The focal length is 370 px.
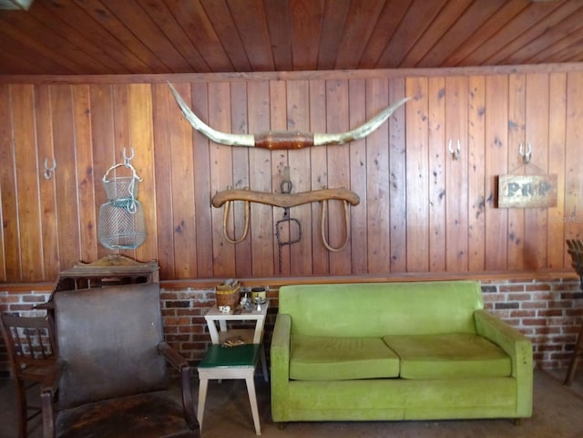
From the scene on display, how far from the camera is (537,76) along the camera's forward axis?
2.91 metres

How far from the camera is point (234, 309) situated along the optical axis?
259cm

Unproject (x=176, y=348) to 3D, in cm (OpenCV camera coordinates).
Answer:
(-92, 103, 295)

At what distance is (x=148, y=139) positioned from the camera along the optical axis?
292 cm

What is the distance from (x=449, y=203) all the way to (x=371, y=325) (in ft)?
3.85

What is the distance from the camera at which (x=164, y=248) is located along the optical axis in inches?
116

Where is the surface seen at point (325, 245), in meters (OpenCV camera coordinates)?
(0.27, 0.20, 2.90)

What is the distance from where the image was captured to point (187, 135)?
2.91 m

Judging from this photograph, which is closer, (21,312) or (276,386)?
(276,386)

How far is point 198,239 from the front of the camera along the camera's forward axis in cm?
295

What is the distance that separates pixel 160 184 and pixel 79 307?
1267mm

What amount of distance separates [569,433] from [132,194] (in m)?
3.28

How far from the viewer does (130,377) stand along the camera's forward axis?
187 cm

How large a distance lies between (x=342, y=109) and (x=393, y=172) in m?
0.65

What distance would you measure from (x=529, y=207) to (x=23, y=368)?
3814mm

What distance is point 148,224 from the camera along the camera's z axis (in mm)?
2932

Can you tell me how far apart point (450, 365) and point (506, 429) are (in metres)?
0.53

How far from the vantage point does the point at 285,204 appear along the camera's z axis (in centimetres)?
286

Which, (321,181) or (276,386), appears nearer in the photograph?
(276,386)

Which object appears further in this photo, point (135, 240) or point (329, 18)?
point (135, 240)

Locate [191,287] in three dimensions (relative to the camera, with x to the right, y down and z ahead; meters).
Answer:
(-0.78, 0.54, 2.91)
